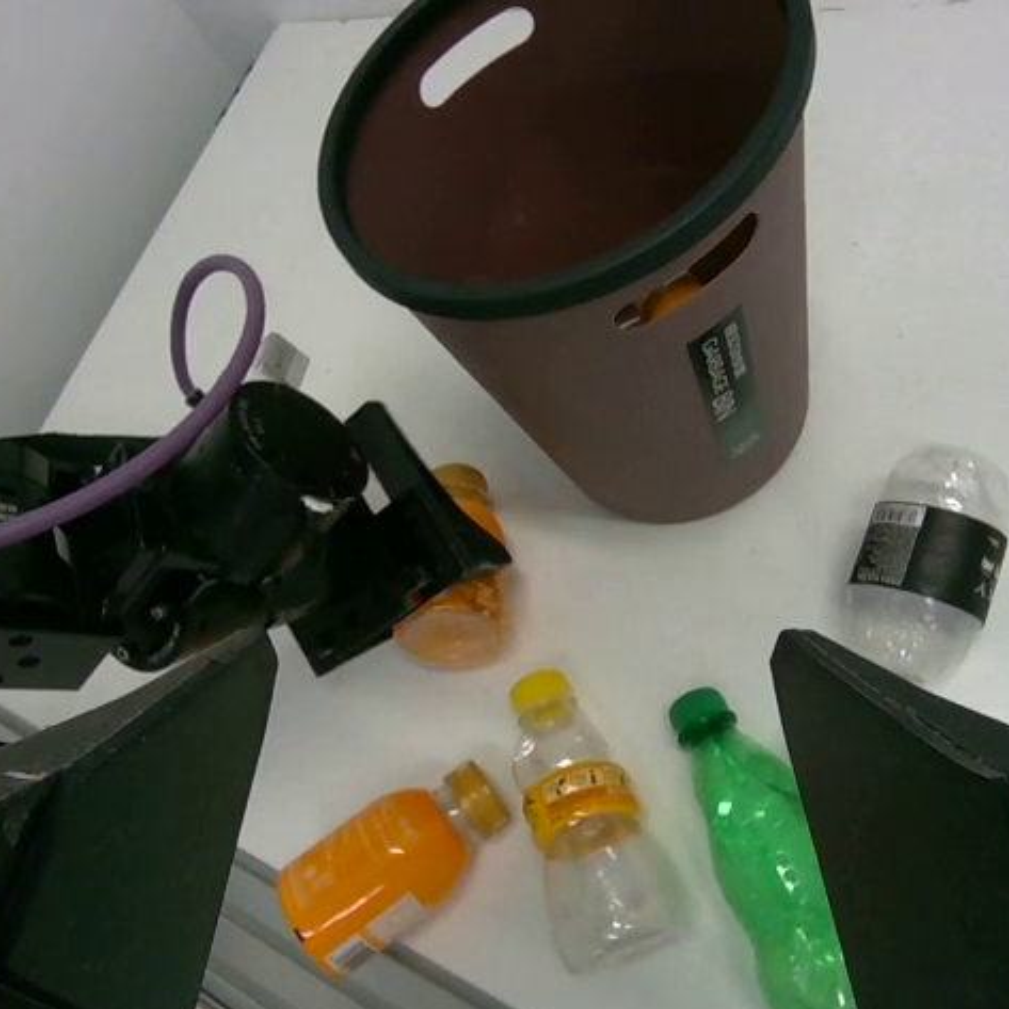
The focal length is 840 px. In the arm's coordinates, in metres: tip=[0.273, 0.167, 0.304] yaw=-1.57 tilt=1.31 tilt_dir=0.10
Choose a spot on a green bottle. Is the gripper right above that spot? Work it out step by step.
Green bottle: at (769, 875)
Going straight down, the gripper lands at: (747, 813)
Error right in the picture ≈ 0.006 m
Error up in the picture ≈ -0.027 m
Picture right, in the arm's axes = (cos(yaw), sin(yaw)) = (cos(-1.57), sin(-1.57)) = (0.001, -1.000)
Picture up, in the arm's axes = (-sin(yaw), cos(yaw)) = (1.000, 0.001)
Move = error right × picture right + error up × picture up = 0.006 × (0.001, -1.000) + (-0.027) × (1.000, 0.001) = (-0.027, -0.006) m
Target = tip + move = (0.273, 0.167) + (-0.027, -0.006) = (0.246, 0.161) m
Distance to move = √((-0.027)² + (-0.006)²) = 0.028 m
Lined up (within 0.02 m)? 0.028 ≥ 0.02, so no
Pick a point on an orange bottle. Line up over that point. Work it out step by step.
Orange bottle: at (457, 630)
Going straight down, the gripper lands at: (747, 813)
Error right in the picture ≈ -0.139 m
Error up in the picture ≈ 0.098 m
Picture right, in the arm's axes = (cos(yaw), sin(yaw)) = (cos(-1.57), sin(-1.57)) = (0.001, -1.000)
Picture up, in the arm's axes = (-sin(yaw), cos(yaw)) = (1.000, 0.001)
Move = error right × picture right + error up × picture up = -0.139 × (0.001, -1.000) + 0.098 × (1.000, 0.001) = (0.098, 0.139) m
Target = tip + move = (0.273, 0.167) + (0.098, 0.139) = (0.371, 0.306) m
Distance to move = √(0.098² + 0.139²) = 0.170 m
Lined up to begin with (within 0.02 m)? 0.170 ≥ 0.02, so no
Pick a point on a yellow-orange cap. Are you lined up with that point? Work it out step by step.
Yellow-orange cap: at (547, 683)
Going straight down, the gripper lands at: (747, 813)
Error right in the picture ≈ -0.098 m
Error up in the picture ≈ 0.071 m
Picture right, in the arm's axes = (cos(yaw), sin(yaw)) = (cos(-1.57), sin(-1.57)) = (0.001, -1.000)
Picture up, in the arm's axes = (-sin(yaw), cos(yaw)) = (1.000, 0.001)
Move = error right × picture right + error up × picture up = -0.098 × (0.001, -1.000) + 0.071 × (1.000, 0.001) = (0.071, 0.098) m
Target = tip + move = (0.273, 0.167) + (0.071, 0.098) = (0.344, 0.265) m
Distance to move = √(0.071² + 0.098²) = 0.121 m
Lined up (within 0.02 m)? 0.121 ≥ 0.02, so no
